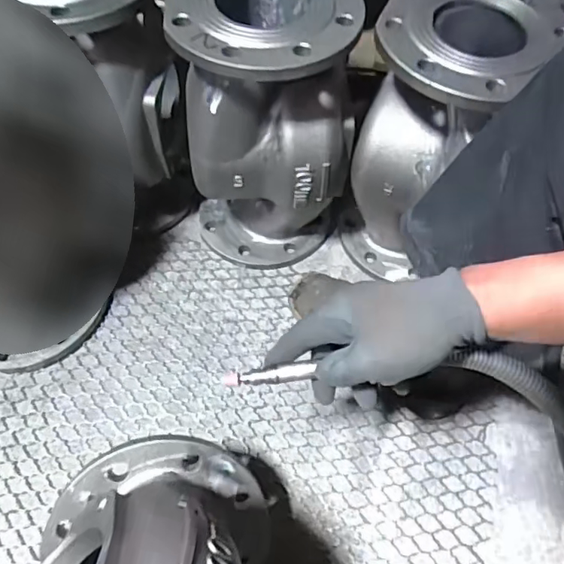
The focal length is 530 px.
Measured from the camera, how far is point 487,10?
1.830 ft

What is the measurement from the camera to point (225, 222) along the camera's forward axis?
83.1cm

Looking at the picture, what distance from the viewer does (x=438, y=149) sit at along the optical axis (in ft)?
1.98

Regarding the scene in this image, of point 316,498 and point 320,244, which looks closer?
point 316,498

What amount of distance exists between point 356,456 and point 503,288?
1.313 ft

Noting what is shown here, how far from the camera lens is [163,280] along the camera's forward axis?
2.612 feet

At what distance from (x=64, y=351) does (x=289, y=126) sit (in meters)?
0.42

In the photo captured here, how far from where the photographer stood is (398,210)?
2.281 ft

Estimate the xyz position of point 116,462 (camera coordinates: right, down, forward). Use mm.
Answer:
(-156, 170, 520)

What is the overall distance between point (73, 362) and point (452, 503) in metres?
0.52

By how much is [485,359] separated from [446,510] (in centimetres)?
31.6

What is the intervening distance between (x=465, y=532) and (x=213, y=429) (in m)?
0.33

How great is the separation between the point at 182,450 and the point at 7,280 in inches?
10.34

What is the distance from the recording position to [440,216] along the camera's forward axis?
55.4 cm

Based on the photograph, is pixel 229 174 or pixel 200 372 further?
pixel 200 372

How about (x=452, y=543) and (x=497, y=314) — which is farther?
(x=452, y=543)

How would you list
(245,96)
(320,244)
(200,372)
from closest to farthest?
(245,96), (200,372), (320,244)

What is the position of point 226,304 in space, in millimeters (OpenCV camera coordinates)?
(-80, 33, 782)

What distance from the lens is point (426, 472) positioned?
0.67 meters

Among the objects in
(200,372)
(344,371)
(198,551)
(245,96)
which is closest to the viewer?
(198,551)

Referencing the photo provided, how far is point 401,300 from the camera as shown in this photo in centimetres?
36.2

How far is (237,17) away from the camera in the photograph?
60.6 cm

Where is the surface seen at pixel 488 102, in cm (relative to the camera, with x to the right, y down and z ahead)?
(19.6, -17.1, 48.9)
